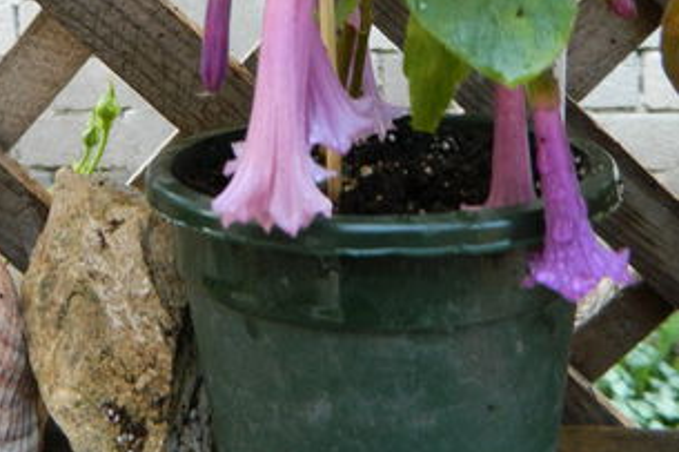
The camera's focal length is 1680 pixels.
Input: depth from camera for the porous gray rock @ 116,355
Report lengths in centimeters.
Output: 79.1 centimeters.
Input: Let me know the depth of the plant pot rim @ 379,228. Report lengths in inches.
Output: 26.4 inches.
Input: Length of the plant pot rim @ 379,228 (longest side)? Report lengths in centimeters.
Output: 18.6 centimeters.
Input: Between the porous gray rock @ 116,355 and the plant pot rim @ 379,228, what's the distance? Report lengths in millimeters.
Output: 183 millimeters.
